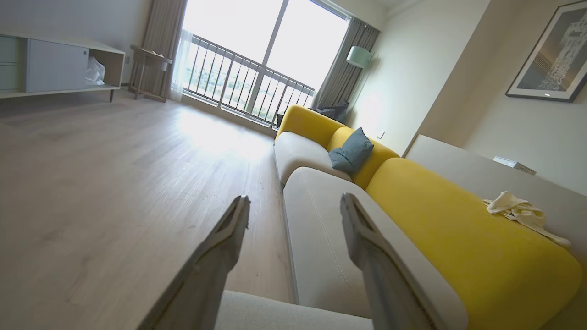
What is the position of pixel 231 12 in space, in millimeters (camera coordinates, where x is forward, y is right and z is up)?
(3099, -853, 2122)

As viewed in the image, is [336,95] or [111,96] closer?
[111,96]

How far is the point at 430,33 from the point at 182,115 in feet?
9.031

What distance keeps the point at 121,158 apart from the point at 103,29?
167.5 cm

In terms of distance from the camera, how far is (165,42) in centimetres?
286.2

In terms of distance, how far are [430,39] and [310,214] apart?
2.070 m

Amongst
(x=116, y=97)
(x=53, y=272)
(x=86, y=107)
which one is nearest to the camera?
(x=53, y=272)

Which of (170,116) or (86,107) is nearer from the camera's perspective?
(86,107)

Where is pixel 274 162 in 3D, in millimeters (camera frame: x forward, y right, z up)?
(2479, -197, 34)

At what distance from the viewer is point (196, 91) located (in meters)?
3.339

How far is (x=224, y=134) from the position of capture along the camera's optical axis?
8.876 feet

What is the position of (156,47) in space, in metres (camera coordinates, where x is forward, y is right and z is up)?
(2.872, -1.761, 1.513)

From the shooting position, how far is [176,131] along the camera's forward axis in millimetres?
2175

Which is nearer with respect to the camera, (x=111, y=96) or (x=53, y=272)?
(x=53, y=272)

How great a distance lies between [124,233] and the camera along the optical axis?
36.27 inches

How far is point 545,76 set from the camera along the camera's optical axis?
1.279m

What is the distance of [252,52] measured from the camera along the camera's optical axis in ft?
10.838

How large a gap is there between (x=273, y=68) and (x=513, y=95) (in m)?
2.791

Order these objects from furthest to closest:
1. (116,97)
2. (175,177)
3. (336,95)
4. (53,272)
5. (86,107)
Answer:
(336,95) > (116,97) > (86,107) > (175,177) > (53,272)

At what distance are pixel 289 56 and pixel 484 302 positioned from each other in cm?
341.1

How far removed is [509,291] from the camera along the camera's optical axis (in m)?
0.693

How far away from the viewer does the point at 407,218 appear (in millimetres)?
1177

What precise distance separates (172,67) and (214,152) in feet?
5.345
